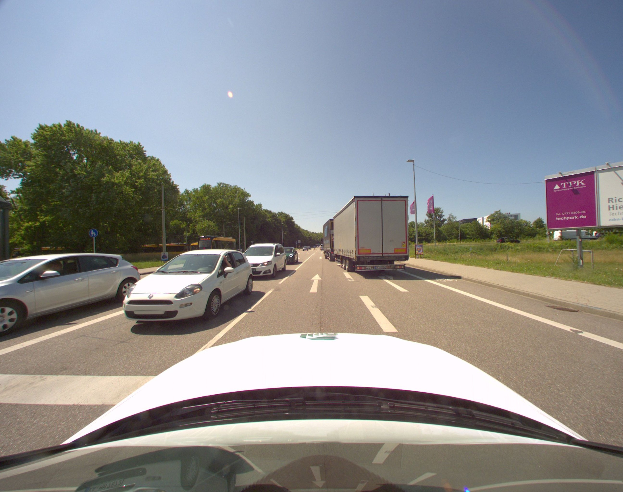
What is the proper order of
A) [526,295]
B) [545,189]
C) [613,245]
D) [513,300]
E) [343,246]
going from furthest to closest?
[613,245] > [545,189] > [343,246] > [526,295] > [513,300]

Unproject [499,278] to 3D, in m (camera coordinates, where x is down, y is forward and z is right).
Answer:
(1.31, 9.04, 7.12)

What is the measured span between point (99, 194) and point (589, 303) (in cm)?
4146

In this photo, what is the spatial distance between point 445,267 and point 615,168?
13.4 m

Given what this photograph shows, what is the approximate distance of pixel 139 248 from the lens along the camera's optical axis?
43215 millimetres

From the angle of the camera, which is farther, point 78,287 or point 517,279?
point 517,279

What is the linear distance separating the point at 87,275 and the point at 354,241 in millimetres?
9052

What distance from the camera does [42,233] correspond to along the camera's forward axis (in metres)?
34.7

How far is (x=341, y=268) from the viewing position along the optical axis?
1535cm

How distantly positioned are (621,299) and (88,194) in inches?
1672

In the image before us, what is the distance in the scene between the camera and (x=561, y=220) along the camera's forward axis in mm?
16895

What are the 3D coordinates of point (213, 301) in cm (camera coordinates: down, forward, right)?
(122, 504, -222)

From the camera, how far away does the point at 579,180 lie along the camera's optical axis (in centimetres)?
1614

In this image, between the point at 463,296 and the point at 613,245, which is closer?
the point at 463,296

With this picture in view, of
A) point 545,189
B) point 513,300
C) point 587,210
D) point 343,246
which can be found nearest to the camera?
point 513,300

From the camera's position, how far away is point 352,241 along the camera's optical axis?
11177 millimetres

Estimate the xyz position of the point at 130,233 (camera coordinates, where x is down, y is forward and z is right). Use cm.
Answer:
(-160, 3392, -2700)

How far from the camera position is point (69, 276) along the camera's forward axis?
214 inches

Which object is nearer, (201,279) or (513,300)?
(201,279)

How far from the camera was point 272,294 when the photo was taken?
7.48 meters

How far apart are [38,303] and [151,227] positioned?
3842 centimetres

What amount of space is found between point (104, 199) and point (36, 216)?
9370 millimetres

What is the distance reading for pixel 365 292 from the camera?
7.54 m
